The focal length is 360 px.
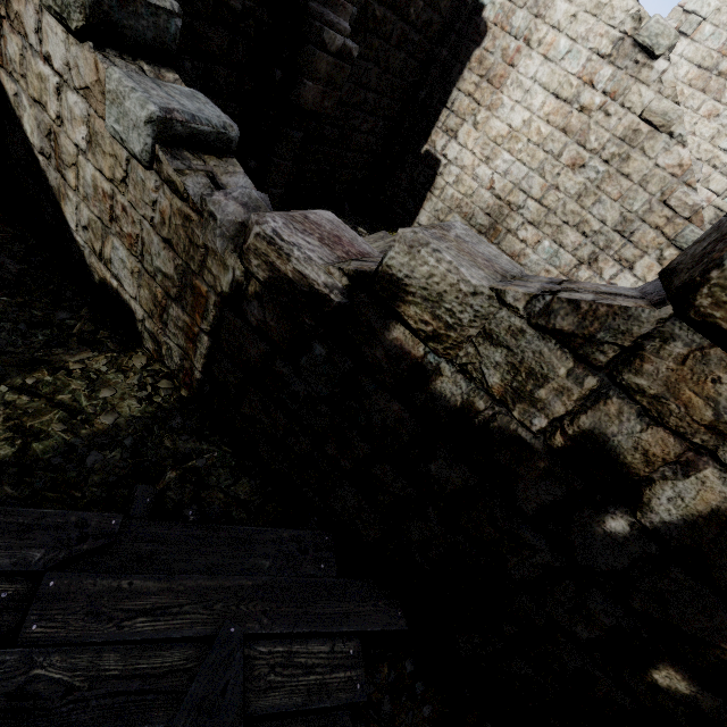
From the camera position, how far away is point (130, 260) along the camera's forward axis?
3648 millimetres

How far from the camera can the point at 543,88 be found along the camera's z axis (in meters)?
8.69

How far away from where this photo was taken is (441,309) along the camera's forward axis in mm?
2012

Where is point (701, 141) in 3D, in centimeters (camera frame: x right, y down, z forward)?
(1003, -659, 1079)

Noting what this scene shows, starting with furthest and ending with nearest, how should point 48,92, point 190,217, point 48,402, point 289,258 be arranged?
point 48,92
point 48,402
point 190,217
point 289,258

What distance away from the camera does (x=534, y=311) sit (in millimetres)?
1807

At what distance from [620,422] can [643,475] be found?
0.30 metres

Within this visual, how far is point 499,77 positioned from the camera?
9.10 meters

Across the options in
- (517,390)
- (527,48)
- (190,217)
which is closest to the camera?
(517,390)

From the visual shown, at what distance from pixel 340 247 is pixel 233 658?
2.83m

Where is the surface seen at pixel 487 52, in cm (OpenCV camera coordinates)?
(310, -775, 907)

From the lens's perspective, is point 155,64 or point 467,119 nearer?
point 155,64

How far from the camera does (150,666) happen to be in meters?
2.12

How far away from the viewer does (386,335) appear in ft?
7.58

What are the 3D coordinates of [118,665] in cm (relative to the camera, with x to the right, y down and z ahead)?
(-139, 171, 206)

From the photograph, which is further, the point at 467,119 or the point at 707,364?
the point at 467,119

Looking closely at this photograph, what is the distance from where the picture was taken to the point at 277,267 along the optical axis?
254cm

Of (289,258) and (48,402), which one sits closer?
(289,258)

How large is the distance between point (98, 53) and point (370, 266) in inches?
116

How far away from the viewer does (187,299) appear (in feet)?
10.9

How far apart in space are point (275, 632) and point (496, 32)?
40.7 feet

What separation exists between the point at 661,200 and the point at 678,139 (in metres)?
1.20

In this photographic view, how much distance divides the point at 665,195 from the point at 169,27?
9847mm
